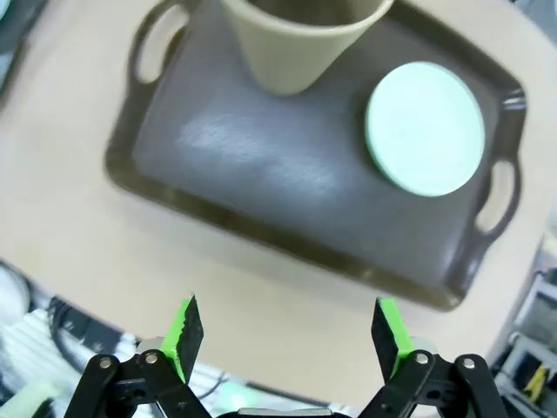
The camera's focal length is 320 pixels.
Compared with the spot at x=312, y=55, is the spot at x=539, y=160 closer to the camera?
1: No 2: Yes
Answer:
1: No
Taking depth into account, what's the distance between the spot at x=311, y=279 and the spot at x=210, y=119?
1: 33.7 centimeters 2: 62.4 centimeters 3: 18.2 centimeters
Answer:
3: 18.2 centimeters
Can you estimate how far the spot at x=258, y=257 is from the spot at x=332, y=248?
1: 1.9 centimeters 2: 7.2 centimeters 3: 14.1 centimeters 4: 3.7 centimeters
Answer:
2: 7.2 centimeters
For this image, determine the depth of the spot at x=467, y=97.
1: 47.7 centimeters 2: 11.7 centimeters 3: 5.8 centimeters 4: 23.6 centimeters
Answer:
4: 23.6 centimeters
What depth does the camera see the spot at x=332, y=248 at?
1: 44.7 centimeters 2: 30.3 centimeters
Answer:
2: 30.3 centimeters
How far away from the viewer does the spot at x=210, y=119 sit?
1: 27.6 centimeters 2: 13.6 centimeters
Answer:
1: 27.6 centimeters
